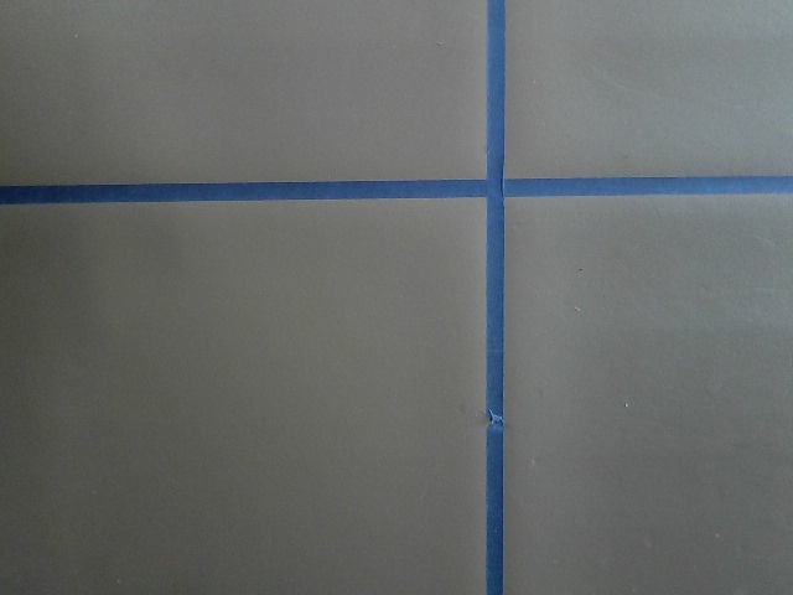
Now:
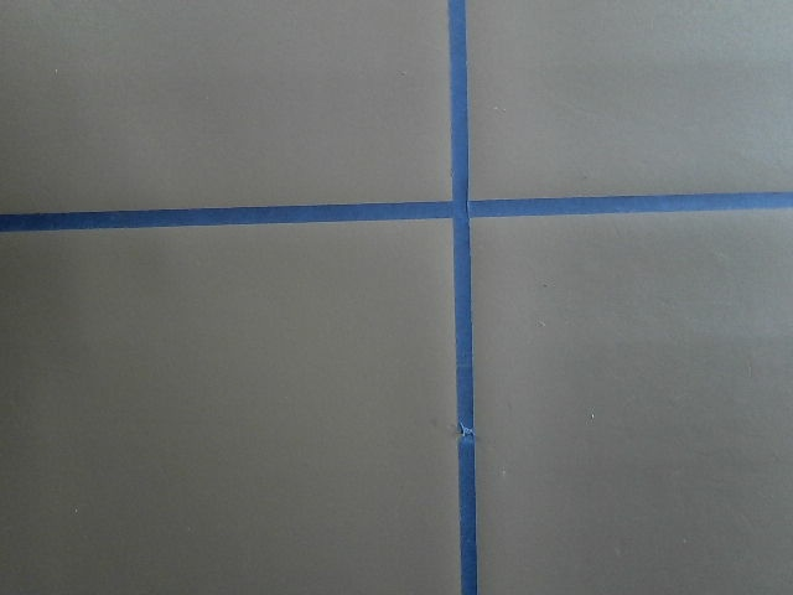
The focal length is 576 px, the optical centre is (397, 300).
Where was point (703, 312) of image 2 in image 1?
[744, 300]
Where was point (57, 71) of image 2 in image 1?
[77, 36]
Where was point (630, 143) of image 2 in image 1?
[674, 121]
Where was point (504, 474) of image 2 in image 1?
[534, 463]
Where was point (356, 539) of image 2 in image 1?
[379, 527]
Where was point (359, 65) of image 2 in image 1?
[393, 34]
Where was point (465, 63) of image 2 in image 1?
[503, 34]
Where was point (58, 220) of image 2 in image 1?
[77, 192]
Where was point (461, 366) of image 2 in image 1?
[492, 351]
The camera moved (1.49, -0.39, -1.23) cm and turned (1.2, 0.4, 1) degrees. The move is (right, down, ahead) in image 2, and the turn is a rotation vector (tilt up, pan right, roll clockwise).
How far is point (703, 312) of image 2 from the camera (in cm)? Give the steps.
In image 1: (744, 300)
Lens distortion: small
With the camera's turn undone = (744, 300) rotated by (-1.2, -0.4, -1) degrees = (739, 306)
Parallax in x = 739 - 703 = 36 px
Pixels from centre = 739 - 397 = 342 px
Depth = (focal length * move right - pixels from centre * move ahead) / parallax = (576 * 1.49 - 342 * (-1.23)) / 36 = (858.24 - (-420.66)) / 36 = 1278.9 / 36 = 35.5 cm
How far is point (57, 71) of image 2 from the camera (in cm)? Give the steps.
In image 1: (77, 36)
Lens distortion: small
With the camera's turn undone = (77, 36) rotated by (-1.2, -0.4, -1) degrees = (70, 55)
Parallax in y = 55 - 71 = -16 px
Pixels from centre = 55 - 300 = -245 px
Depth = (focal length * move down - pixels from centre * move ahead) / parallax = (576 * (-0.39) - (-245) * (-1.23)) / (-16) = (-224.64 - 301.35) / (-16) = -525.99 / (-16) = 32.9 cm
